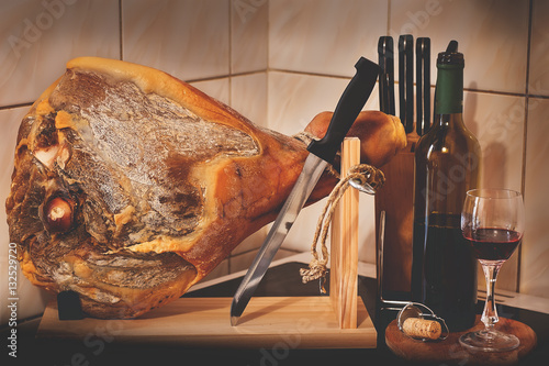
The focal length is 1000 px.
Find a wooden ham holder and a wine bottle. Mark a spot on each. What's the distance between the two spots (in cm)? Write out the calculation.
Wooden ham holder: pixel (261, 310), depth ~ 114.0 cm
Wine bottle: pixel (445, 201), depth ~ 113.2 cm
Offset across the image ~ 24.1 cm
Depth offset = 114.0 - 113.2 = 0.8 cm
Distance = sqrt(offset across the image**2 + depth offset**2) = sqrt(24.1**2 + 0.8**2) = 24.1 cm
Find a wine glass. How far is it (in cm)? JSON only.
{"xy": [492, 252], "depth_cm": 103.6}
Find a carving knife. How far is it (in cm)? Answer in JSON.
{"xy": [307, 178], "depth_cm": 107.1}
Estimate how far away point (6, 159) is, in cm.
111.4
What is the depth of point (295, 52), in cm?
145.6
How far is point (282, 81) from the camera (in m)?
1.48
